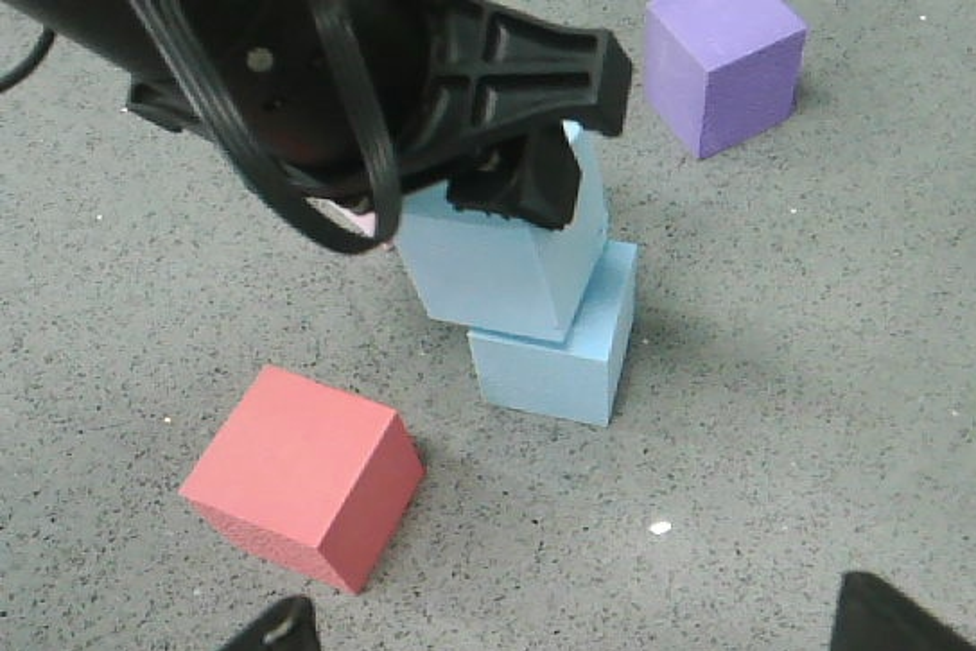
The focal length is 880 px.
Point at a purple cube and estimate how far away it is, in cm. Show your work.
Location: (723, 58)
Edges: (644, 78), (797, 78)
Size in pixels = 797 − 644 = 153 px
Physical size ≈ 8.1 cm
Depth = focal length × physical size ÷ size in pixels = 880 × 8.1 ÷ 153 = 46.6 cm
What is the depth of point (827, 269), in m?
0.444
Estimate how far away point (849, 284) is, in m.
0.439
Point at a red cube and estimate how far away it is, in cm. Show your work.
Location: (309, 476)
Edges: (221, 430), (399, 519)
Size in pixels = √((399 − 221)² + (519 − 430)²) = 199 px
Physical size ≈ 8.1 cm
Depth = focal length × physical size ÷ size in pixels = 880 × 8.1 ÷ 199 = 35.8 cm
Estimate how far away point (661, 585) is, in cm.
36.9
